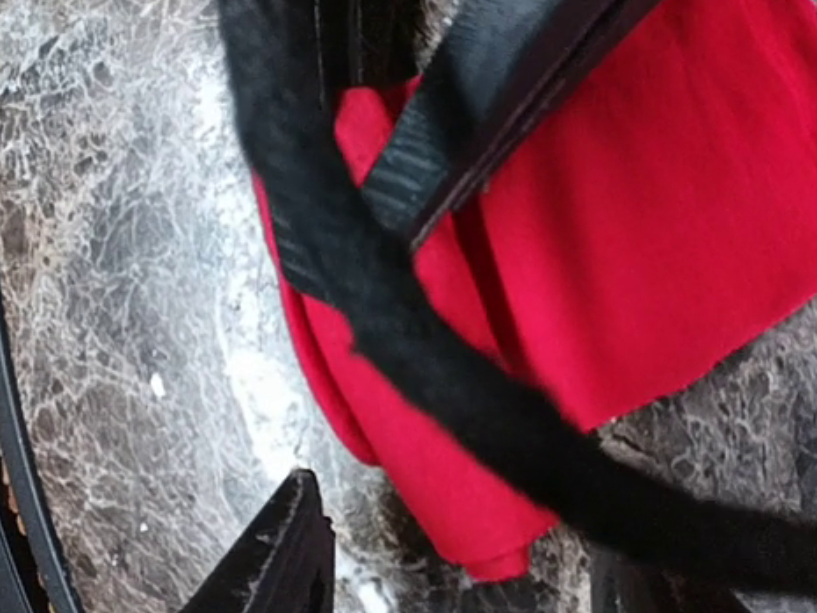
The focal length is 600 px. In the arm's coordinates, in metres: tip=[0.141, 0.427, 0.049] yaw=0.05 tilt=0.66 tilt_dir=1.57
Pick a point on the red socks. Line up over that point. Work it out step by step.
Red socks: at (687, 223)
Going straight down, the gripper lands at: (464, 491)
Error right in the image: about 0.046 m
Error up in the image: about 0.046 m
Image right, in the arm's axes = (cos(yaw), sin(yaw)) = (cos(0.05), sin(0.05)) = (0.999, 0.050)
Image up, in the arm's axes = (-sin(yaw), cos(yaw)) = (-0.050, 0.999)
Move = error right * image right + error up * image up = 0.046 * (0.999, 0.050) + 0.046 * (-0.050, 0.999) = (0.044, 0.048) m
Goal = tip + move = (0.141, 0.427) + (0.044, 0.048) = (0.185, 0.475) m
Length of the move = sqrt(0.044^2 + 0.048^2) = 0.065 m
Lined up before moving (within 0.02 m)? 0.065 >= 0.02, so no
